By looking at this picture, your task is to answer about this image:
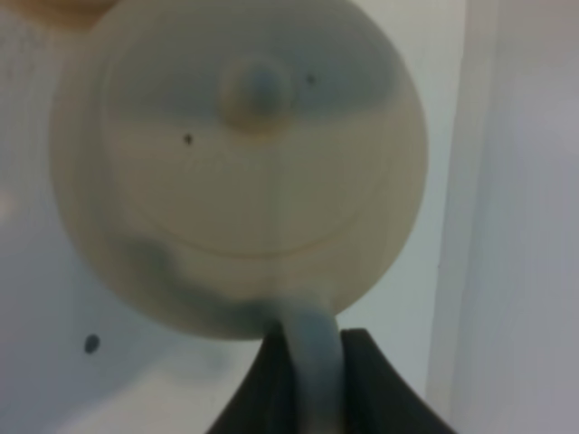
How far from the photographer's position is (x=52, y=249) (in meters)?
0.176

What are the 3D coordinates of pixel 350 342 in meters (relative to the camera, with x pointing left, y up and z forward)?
(-0.011, -0.024, 0.108)

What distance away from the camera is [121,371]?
8.15 inches

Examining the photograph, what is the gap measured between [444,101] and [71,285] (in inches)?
10.32

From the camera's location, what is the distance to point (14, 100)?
0.158 meters

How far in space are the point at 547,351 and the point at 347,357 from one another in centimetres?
36.0

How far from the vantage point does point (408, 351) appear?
1.281ft

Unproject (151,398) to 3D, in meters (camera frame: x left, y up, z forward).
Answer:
(0.056, -0.072, 0.221)

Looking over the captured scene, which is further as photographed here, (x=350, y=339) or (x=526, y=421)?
(x=526, y=421)

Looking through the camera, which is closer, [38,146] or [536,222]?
[38,146]

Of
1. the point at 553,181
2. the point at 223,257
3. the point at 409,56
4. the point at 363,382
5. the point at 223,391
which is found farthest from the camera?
the point at 553,181

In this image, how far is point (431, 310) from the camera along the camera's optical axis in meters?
0.407

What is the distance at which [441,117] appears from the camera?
1.172 ft

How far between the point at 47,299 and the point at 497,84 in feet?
1.071

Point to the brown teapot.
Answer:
(240, 162)

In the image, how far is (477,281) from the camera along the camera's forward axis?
16.79 inches

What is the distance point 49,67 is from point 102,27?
0.020m

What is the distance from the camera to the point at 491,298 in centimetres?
42.3
